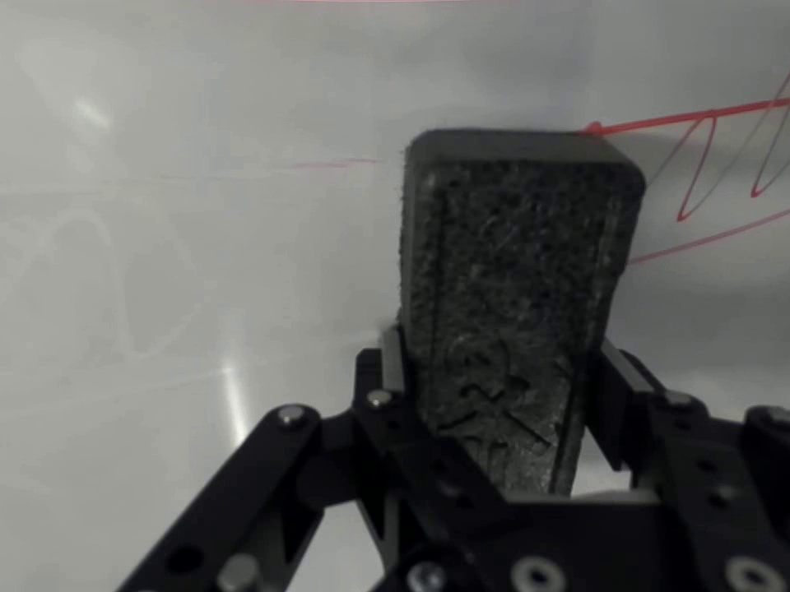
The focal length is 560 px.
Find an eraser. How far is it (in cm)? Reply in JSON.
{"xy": [511, 270], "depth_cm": 13.6}
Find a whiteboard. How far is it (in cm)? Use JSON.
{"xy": [10, 511], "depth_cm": 14.8}
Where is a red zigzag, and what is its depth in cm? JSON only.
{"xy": [704, 167], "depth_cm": 18.7}
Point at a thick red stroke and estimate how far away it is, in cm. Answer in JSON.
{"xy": [736, 113], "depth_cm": 18.3}
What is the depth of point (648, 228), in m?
0.190
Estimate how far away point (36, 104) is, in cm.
11.9
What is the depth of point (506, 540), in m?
0.079
